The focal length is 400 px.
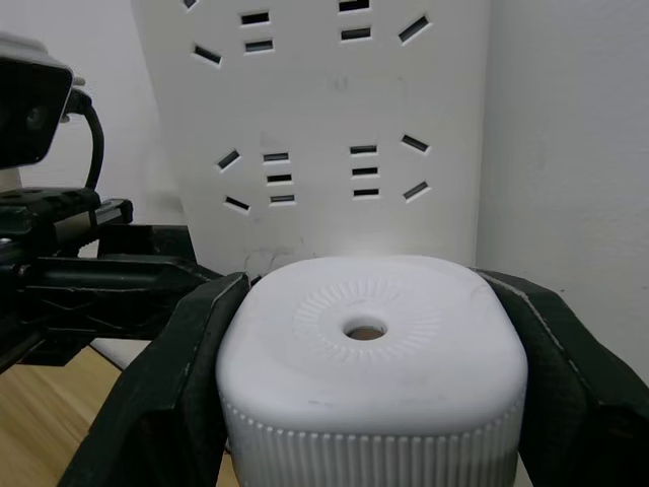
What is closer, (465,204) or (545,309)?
(545,309)

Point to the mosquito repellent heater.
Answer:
(371, 340)

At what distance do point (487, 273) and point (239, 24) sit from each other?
81 mm

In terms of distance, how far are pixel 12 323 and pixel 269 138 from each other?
9.3cm

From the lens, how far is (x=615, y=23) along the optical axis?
10.9 cm

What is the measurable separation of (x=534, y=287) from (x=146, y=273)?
3.90 inches

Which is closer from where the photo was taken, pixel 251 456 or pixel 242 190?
pixel 251 456

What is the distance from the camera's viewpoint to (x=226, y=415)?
0.214 feet

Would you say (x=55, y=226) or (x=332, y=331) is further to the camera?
(x=55, y=226)

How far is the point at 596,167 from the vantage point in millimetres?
124

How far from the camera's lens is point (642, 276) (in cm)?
12.8

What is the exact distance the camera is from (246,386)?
0.06 meters

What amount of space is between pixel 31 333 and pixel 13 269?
0.068 feet

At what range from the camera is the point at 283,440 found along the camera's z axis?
60mm

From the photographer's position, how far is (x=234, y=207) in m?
0.11

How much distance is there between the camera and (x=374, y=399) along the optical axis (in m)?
0.06

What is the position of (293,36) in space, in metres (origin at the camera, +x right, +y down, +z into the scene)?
(-0.007, -0.046, 0.088)

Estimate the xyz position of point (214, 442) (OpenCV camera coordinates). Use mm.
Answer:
(-19, 35, 68)
